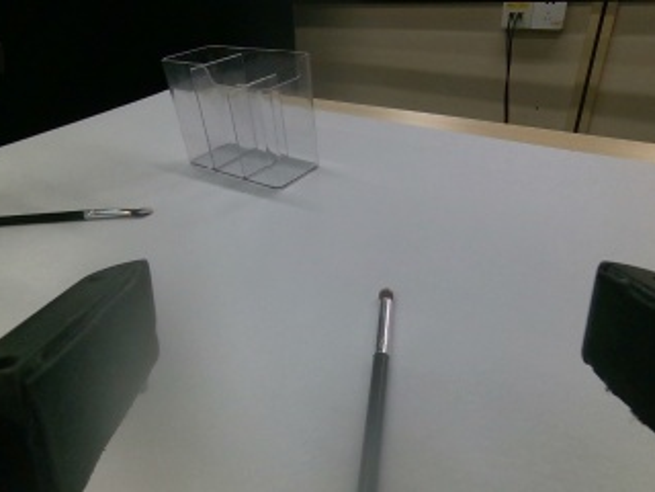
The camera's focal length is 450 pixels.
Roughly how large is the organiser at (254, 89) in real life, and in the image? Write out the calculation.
True size: about 12.7 cm
Opposite edges: (234, 47), (247, 180)
Size in the image = sqrt((247 - 234)^2 + (180 - 47)^2) = 134 px
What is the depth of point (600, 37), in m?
1.24
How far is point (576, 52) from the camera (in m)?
1.29
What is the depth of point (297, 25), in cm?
169.3
